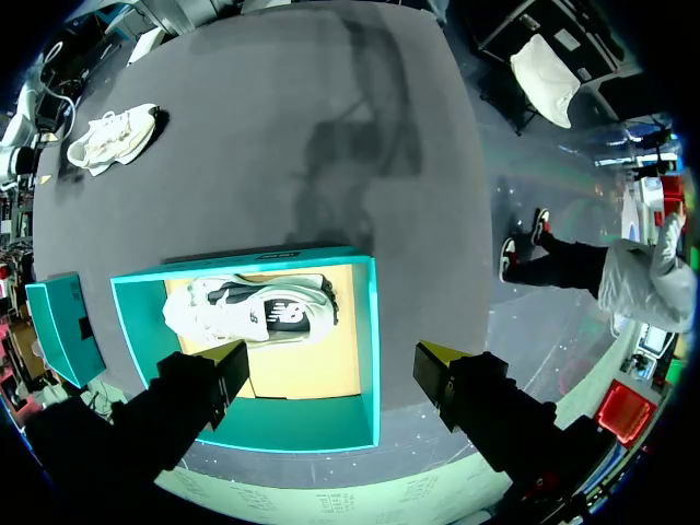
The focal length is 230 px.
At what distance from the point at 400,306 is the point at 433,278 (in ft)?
0.255

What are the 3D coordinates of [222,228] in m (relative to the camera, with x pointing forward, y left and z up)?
(0.349, 0.199, 0.056)

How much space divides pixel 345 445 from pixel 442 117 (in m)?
0.597

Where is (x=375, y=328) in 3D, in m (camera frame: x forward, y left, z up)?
(0.244, -0.037, -0.073)

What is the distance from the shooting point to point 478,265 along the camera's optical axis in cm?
39.6

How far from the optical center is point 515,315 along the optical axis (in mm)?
1259

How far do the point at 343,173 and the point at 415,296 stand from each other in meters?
0.242

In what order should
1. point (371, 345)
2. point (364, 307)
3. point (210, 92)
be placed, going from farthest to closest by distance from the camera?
1. point (210, 92)
2. point (364, 307)
3. point (371, 345)

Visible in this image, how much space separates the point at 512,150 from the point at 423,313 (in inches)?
58.55

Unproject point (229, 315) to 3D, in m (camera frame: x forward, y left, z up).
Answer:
(0.277, 0.150, -0.072)

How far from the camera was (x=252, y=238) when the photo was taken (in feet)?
1.167

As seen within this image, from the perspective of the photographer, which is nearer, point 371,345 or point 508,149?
point 371,345

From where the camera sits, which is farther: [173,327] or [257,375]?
[257,375]

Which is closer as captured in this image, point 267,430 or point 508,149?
point 267,430

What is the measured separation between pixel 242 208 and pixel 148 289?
22.6 centimetres

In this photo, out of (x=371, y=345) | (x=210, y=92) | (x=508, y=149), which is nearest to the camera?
(x=371, y=345)

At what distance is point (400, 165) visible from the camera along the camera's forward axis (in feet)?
1.177

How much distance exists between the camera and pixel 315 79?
0.324 metres

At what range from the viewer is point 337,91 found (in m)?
0.331

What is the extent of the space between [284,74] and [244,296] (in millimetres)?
395

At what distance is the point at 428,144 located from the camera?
0.357 meters

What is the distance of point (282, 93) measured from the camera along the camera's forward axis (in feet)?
1.062

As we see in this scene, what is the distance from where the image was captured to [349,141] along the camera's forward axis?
34.7 cm
